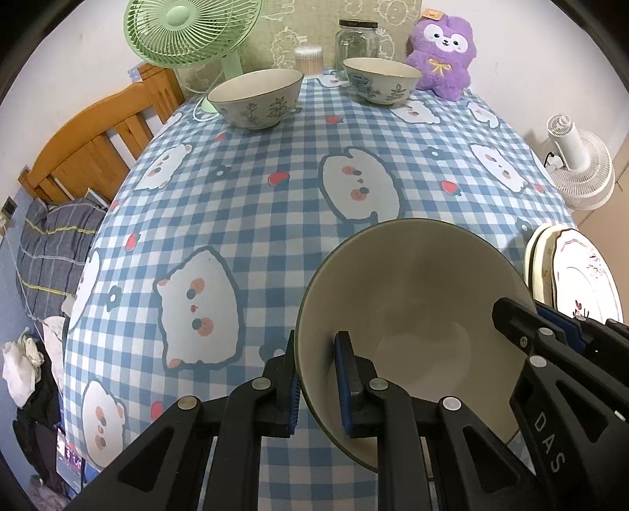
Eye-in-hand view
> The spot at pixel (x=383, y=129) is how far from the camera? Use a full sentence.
From the lens, the spot at pixel (x=383, y=129) is about 27.5 cm away.
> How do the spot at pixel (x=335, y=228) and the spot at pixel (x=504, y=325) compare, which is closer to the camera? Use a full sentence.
From the camera's viewpoint, the closer of the spot at pixel (x=335, y=228) and the spot at pixel (x=504, y=325) is the spot at pixel (x=504, y=325).
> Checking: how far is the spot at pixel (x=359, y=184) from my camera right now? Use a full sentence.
The spot at pixel (x=359, y=184) is at a depth of 22.7 cm.
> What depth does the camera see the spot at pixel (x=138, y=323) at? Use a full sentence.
The spot at pixel (x=138, y=323) sits 17.4 cm from the camera.
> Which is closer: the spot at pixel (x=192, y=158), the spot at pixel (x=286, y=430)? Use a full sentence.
Comparing how far the spot at pixel (x=192, y=158) and the spot at pixel (x=286, y=430) are from the camera, the nearer is the spot at pixel (x=286, y=430).
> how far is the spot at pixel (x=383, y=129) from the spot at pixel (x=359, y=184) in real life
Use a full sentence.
distance from the spot at pixel (x=359, y=184) to the spot at pixel (x=383, y=129) is roughly 12.6 cm
